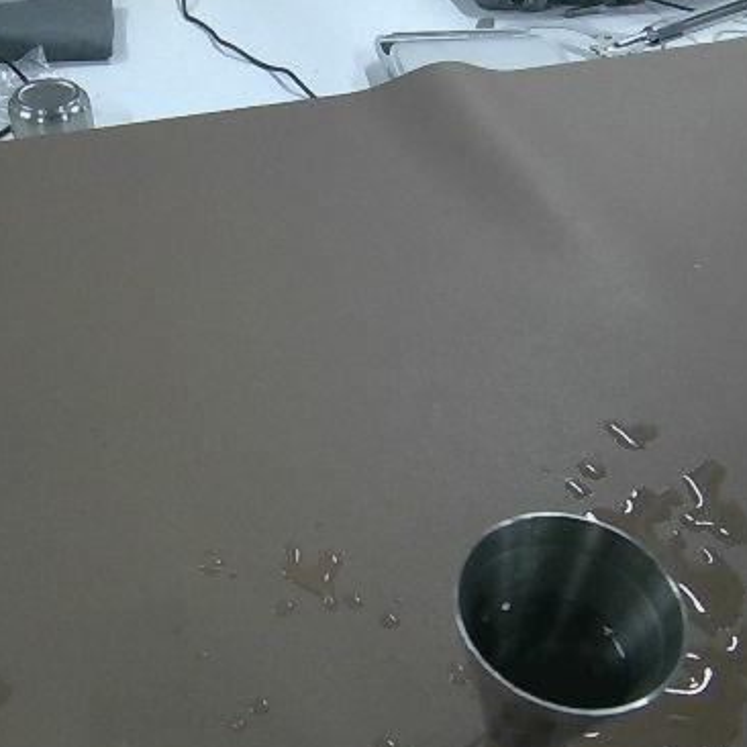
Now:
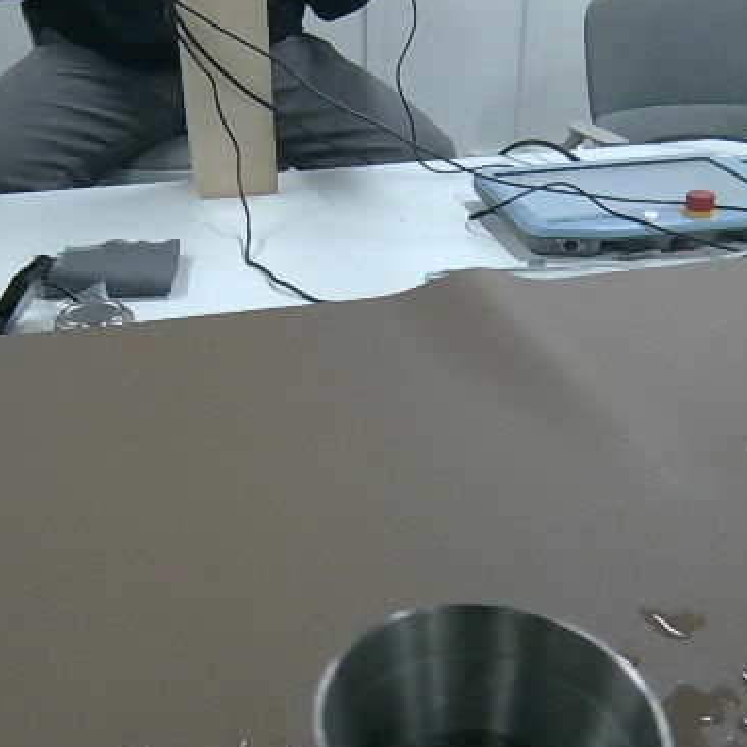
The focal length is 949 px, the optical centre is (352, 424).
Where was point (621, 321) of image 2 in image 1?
[582, 123]
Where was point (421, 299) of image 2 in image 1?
[393, 97]
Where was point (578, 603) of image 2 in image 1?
[554, 420]
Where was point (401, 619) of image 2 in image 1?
[495, 529]
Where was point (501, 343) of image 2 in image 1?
[472, 151]
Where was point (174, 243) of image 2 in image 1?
out of view
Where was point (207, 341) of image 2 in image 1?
[188, 149]
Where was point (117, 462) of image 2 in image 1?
[131, 290]
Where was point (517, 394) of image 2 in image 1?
[490, 209]
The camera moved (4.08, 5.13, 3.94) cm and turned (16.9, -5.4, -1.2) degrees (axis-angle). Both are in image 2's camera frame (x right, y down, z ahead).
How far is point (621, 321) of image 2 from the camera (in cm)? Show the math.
In image 1: (582, 123)
Lens distortion: small
Corrected for the turn = (582, 123) rotated by (-16.9, 5.4, 1.2) degrees = (670, 414)
Disparity in y = 414 - 321 = 93 px
Pixels from centre = 414 - 424 = -10 px
Depth = (focal length * move down - pixels from centre * move ahead) / disparity = (949 * 5.13 - (-10) * 3.94) / 93 = (4868.37 - (-39.4)) / 93 = 4907.77 / 93 = 52.8 cm
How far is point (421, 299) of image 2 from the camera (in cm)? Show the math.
In image 1: (393, 97)
Lens distortion: small
Corrected for the turn = (393, 97) rotated by (-16.9, 5.4, 1.2) degrees = (483, 389)
Disparity in y = 389 - 299 = 90 px
Pixels from centre = 389 - 424 = -35 px
Depth = (focal length * move down - pixels from centre * move ahead) / disparity = (949 * 5.13 - (-35) * 3.94) / 90 = (4868.37 - (-137.9)) / 90 = 5006.27 / 90 = 55.6 cm
